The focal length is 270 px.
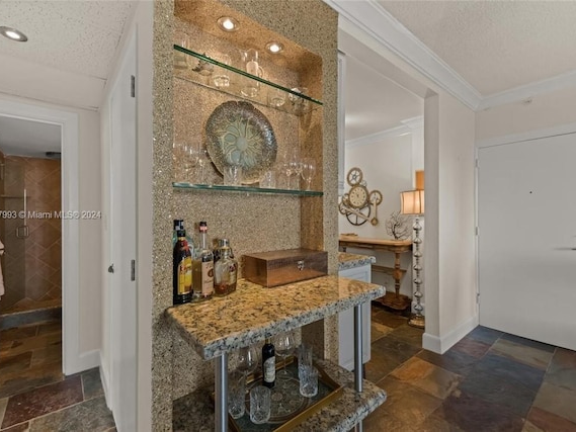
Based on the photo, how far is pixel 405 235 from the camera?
3.67 meters

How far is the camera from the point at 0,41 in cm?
136

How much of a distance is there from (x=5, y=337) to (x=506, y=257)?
5.17 metres

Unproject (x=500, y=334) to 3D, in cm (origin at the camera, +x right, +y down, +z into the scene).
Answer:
(226, 125, 282)

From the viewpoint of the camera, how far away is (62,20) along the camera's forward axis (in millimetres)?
1209

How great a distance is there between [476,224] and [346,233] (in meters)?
1.87

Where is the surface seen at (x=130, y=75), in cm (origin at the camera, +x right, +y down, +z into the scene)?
(-63, -56, 110)

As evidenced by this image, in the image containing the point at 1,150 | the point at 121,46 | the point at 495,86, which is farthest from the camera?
the point at 1,150

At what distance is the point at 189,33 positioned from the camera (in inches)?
41.6

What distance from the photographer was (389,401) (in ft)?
5.96

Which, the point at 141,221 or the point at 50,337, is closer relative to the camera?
the point at 141,221

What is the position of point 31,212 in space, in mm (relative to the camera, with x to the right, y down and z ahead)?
(-3131, -37, 3410)

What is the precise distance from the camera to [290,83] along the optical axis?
1340 millimetres

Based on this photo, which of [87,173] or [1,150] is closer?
[87,173]

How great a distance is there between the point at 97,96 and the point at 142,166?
166cm

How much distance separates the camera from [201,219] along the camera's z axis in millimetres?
1032

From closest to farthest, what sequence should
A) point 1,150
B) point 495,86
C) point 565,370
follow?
point 565,370
point 495,86
point 1,150

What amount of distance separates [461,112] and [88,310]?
3958 millimetres

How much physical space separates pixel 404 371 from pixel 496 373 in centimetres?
73

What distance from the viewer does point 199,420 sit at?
0.86 m

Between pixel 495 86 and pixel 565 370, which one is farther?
pixel 495 86

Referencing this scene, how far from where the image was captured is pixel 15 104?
2.03 m

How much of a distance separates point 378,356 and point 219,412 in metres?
2.09
